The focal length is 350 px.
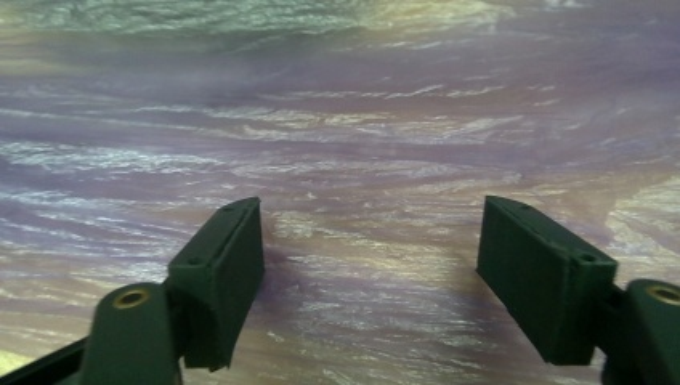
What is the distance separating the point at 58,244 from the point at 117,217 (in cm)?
2.4

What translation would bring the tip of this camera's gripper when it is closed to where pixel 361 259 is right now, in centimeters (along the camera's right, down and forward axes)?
(0.0, 1.9, 2.4)

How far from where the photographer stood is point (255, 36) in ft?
0.578

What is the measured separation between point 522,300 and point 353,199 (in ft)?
0.252

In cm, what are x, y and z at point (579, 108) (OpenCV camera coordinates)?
(10.8, -3.8, 15.6)

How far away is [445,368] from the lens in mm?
122

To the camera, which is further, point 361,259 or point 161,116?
point 161,116

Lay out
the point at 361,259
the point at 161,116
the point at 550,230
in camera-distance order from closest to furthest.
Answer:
the point at 550,230, the point at 361,259, the point at 161,116

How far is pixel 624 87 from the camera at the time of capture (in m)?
0.158

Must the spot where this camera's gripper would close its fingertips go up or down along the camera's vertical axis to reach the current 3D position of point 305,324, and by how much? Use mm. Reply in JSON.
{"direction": "down", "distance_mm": 42}

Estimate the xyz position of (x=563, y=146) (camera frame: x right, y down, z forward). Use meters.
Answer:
(0.098, -0.020, 0.151)

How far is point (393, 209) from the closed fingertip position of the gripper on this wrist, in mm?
35

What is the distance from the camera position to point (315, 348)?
12.5cm

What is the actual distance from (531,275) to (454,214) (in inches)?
2.61

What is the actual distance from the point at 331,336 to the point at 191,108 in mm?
118

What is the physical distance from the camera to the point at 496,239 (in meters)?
0.092

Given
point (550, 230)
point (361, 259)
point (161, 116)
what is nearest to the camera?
point (550, 230)

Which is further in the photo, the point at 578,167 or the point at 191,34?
the point at 191,34

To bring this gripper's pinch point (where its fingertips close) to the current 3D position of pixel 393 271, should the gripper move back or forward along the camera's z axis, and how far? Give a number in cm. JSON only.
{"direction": "forward", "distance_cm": 2.2}

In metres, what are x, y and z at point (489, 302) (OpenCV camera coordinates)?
(0.056, 0.041, 0.130)

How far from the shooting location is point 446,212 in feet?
0.473

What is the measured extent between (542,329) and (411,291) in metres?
0.060

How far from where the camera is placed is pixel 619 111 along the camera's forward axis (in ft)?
0.504

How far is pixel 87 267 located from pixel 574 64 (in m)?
0.229

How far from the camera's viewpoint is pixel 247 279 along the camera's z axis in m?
0.086

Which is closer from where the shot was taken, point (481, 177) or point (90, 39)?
point (481, 177)

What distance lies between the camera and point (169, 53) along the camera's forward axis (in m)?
0.173
